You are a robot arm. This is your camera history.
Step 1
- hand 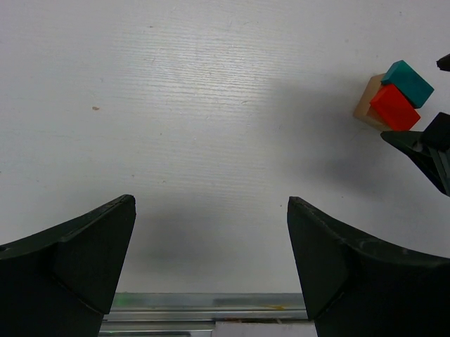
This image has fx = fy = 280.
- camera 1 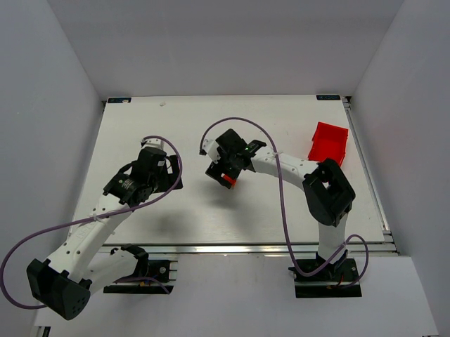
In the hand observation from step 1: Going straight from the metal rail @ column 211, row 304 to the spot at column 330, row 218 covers 0.274 metres.
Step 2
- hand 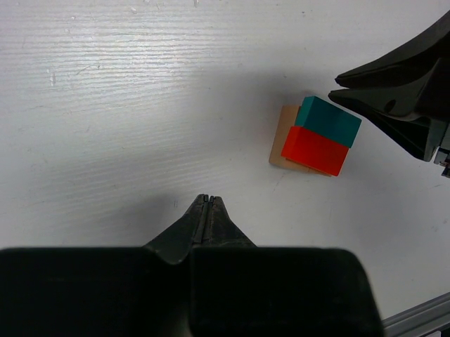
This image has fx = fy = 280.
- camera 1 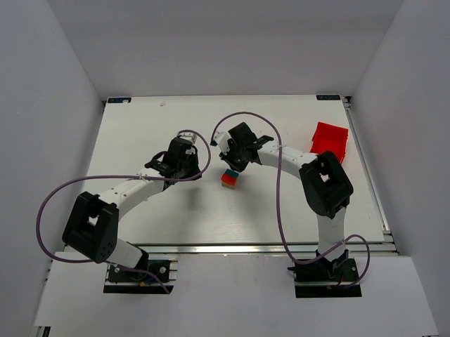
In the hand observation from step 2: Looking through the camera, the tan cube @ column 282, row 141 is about 0.226 metres away.
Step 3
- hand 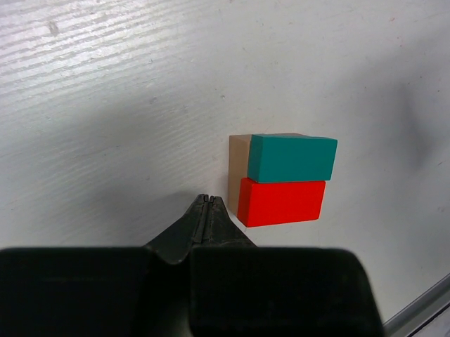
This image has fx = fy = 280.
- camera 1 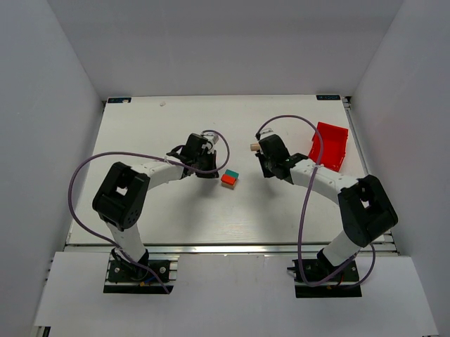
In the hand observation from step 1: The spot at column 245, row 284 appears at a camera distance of 0.333 metres.
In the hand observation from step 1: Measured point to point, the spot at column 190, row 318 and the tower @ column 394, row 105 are 0.336 metres apart.
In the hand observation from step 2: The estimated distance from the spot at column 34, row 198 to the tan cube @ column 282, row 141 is 0.189 metres.
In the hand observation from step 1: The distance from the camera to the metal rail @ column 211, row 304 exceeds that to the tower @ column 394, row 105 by 0.051 metres.
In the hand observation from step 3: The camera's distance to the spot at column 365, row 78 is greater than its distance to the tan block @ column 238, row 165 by 0.036 metres.
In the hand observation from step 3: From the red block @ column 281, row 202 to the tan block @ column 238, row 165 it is 0.033 metres.
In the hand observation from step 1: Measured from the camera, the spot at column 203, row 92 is 0.296 metres away.
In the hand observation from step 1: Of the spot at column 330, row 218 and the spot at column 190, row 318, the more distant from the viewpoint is the spot at column 190, row 318.
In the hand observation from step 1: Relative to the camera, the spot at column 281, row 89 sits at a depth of 0.305 metres.
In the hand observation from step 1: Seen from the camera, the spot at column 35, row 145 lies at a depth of 0.284 metres.
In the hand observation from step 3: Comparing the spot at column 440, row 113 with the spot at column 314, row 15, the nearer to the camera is the spot at column 314, row 15.
